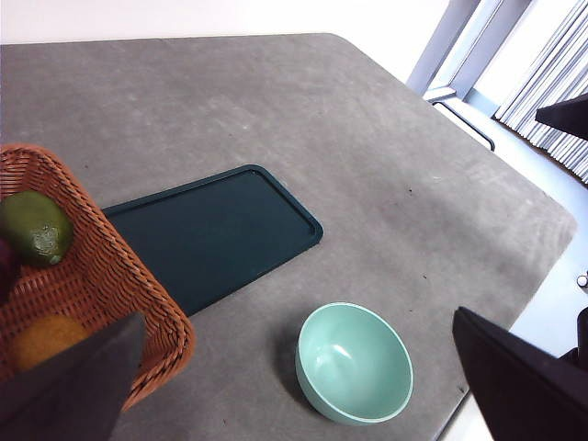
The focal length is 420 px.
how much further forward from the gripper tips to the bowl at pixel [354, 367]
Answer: 26.1 cm
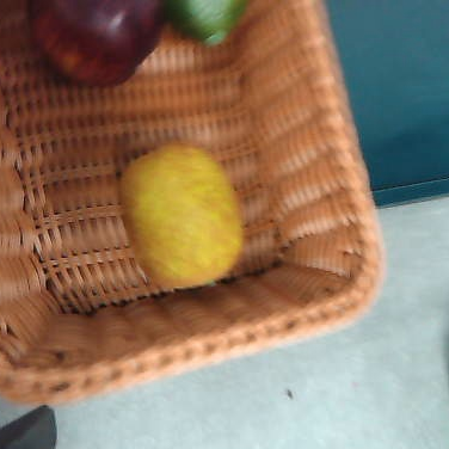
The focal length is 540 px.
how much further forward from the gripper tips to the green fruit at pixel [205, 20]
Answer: 20.2 cm
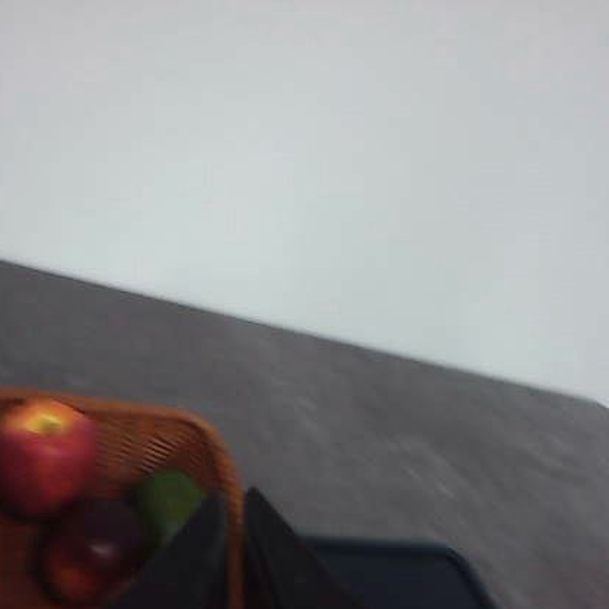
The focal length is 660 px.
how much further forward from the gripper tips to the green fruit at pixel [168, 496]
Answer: 27.6 cm
